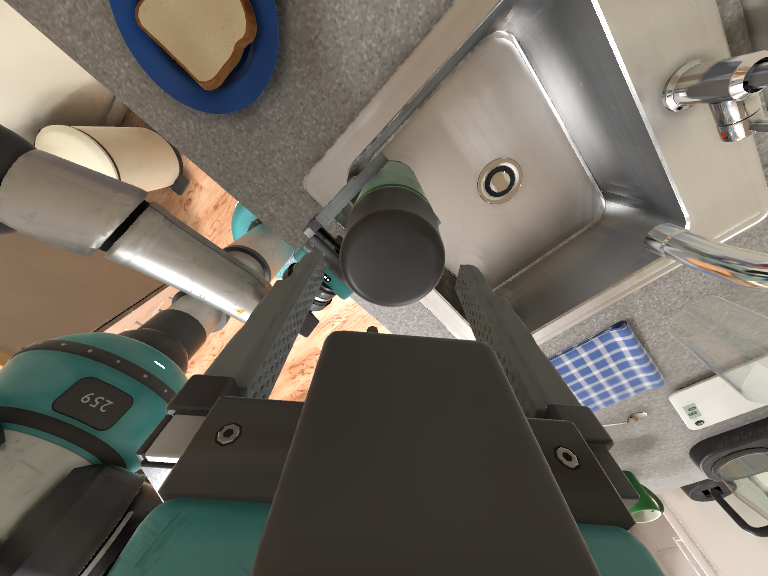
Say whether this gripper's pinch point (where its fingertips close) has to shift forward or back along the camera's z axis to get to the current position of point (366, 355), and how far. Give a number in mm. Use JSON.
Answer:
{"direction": "back", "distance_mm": 123}

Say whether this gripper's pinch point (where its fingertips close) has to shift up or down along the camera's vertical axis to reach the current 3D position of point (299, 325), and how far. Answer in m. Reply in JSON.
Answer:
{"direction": "down", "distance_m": 0.027}

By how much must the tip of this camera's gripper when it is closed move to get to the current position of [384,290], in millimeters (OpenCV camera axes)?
(-4, 12, 15)

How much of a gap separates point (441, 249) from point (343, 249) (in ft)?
0.20

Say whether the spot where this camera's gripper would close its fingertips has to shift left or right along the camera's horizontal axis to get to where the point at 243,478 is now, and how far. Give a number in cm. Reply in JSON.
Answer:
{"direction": "left", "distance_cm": 2.9}

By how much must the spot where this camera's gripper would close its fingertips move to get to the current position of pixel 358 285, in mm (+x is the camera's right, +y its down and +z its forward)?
(-21, 9, 13)

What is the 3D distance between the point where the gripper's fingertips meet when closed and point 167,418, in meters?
0.12

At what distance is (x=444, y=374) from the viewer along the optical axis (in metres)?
0.04

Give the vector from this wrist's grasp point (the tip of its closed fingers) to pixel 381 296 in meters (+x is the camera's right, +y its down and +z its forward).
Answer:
(-0.006, 0.016, 0.017)

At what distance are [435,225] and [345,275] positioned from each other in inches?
2.63

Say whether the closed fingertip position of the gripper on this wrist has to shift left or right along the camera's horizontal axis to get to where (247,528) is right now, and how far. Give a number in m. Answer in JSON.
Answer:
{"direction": "left", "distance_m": 0.025}

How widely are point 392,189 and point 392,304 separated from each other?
0.09m

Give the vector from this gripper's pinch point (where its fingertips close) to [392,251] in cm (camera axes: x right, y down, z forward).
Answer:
(0.1, -1.2, 0.1)

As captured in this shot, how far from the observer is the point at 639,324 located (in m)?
0.54

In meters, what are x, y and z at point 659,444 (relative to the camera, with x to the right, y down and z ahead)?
(0.724, 0.411, 0.725)

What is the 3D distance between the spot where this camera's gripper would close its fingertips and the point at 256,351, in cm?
9.7

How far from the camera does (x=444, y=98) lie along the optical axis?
0.51m

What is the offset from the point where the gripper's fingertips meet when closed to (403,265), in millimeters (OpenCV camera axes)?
(8, -4, 5)

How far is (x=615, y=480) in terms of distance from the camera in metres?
0.06

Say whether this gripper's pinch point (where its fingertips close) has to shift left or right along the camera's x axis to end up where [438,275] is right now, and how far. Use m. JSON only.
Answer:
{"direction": "right", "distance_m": 0.031}
